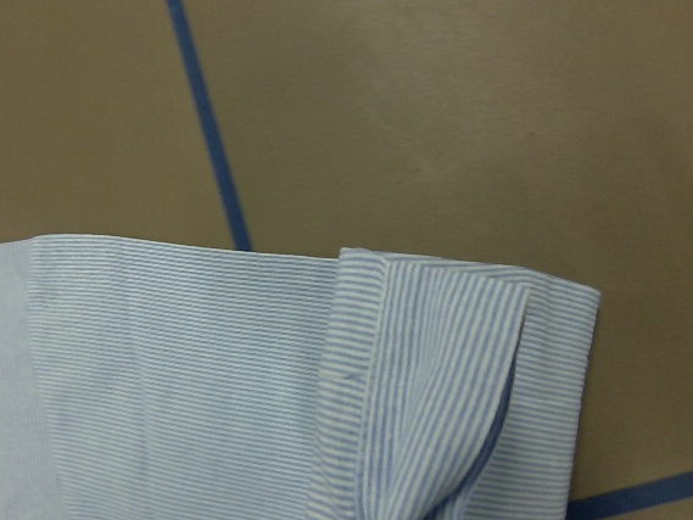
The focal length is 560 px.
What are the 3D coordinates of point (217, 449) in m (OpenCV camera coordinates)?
(-0.066, 0.098, 0.289)

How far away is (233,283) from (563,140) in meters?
0.180

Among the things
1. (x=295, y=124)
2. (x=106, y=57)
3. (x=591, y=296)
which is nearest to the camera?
(x=591, y=296)

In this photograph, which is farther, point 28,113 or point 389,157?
point 28,113

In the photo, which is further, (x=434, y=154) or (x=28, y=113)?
(x=28, y=113)

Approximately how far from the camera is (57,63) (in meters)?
0.349

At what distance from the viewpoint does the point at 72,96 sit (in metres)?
0.344

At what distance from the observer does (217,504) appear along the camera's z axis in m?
0.286

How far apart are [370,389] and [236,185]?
6.19 inches

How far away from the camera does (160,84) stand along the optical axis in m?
0.329

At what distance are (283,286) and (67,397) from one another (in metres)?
0.136

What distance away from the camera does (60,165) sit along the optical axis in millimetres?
340

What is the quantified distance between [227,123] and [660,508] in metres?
0.280

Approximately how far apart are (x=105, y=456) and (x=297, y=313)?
0.130 meters

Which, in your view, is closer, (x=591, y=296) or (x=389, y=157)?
(x=591, y=296)

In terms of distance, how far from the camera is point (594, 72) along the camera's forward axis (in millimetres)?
269

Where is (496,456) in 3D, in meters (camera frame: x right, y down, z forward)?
(0.061, 0.080, 0.233)

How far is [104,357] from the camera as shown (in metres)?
0.307

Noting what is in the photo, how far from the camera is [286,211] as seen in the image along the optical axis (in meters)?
0.299

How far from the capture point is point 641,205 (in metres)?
0.257

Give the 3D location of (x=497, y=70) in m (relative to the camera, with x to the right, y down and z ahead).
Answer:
(0.075, -0.094, 0.280)

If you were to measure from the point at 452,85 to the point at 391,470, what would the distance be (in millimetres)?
191

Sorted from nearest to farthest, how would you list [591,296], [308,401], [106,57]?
[591,296], [308,401], [106,57]
